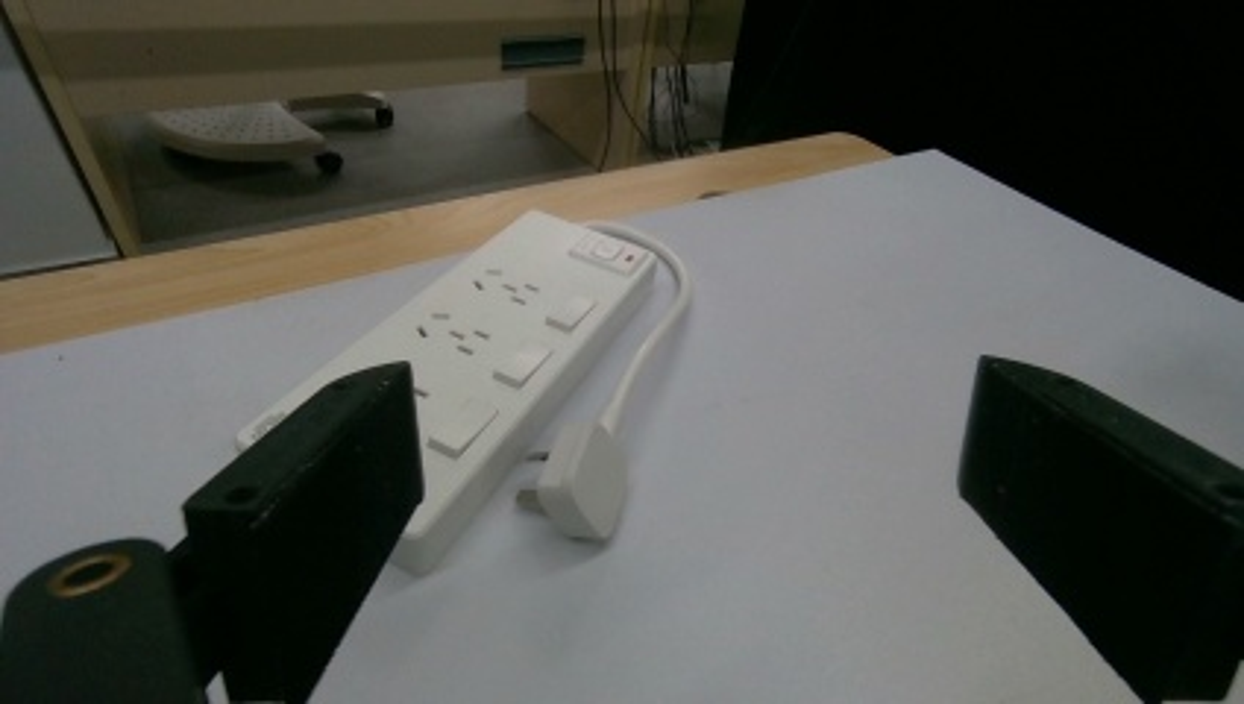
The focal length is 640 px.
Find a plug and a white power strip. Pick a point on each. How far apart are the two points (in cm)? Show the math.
Plug: at (576, 494), depth ≈ 22.6 cm
White power strip: at (503, 332), depth ≈ 29.6 cm
Offset in the image plane ≈ 7.1 cm
Depth offset = 29.6 - 22.6 = 7.0 cm
Total distance = √(offset in the image plane² + depth offset²) = √(7.1² + 7.0²) = 10.0 cm
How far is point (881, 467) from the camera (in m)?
0.30
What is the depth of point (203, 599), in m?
0.06
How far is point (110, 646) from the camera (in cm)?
4.9
